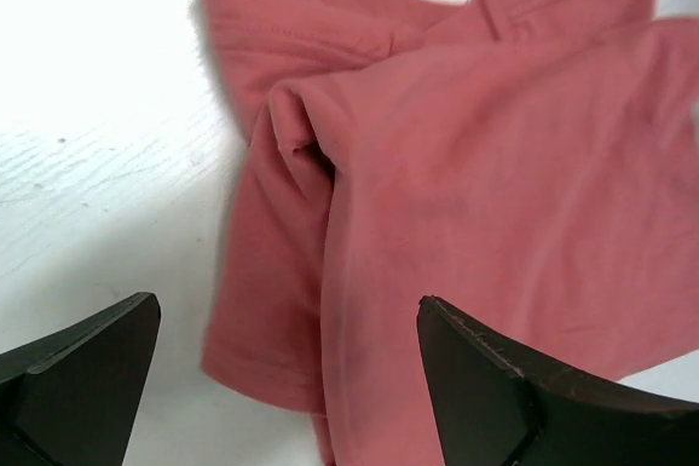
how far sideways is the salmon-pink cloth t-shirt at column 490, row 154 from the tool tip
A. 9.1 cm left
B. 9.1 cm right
B. 9.1 cm right
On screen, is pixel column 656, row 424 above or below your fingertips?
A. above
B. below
B. below
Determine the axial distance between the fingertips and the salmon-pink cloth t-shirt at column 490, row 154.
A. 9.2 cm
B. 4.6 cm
A. 9.2 cm
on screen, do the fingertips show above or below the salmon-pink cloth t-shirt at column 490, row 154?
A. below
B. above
A. below
